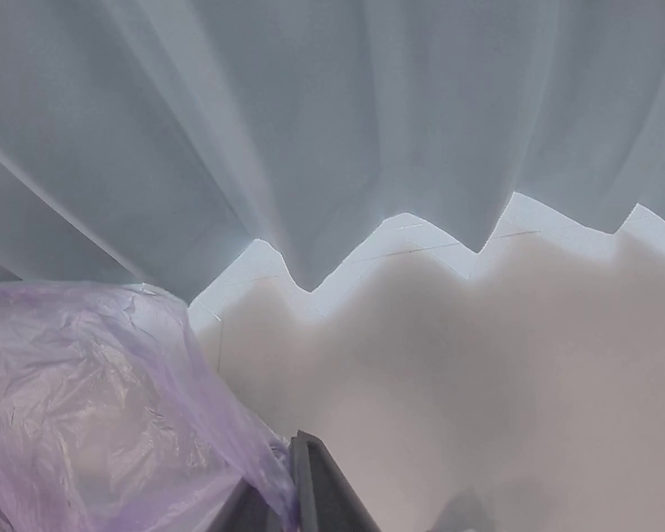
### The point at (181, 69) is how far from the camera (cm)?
15.9

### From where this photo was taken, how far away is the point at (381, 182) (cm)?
35.4

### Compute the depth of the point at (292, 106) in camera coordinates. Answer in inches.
8.0

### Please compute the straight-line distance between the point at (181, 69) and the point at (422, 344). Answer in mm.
354

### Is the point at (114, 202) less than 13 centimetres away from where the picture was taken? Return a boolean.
False

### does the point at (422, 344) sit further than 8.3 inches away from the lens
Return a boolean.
True

